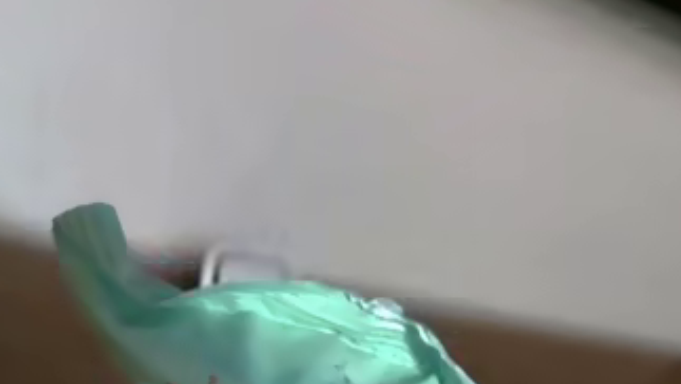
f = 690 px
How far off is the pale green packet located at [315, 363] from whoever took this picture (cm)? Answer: 9 centimeters.
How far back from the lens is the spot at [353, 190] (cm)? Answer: 63 centimeters.
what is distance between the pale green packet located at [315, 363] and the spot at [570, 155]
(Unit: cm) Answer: 63 centimeters.
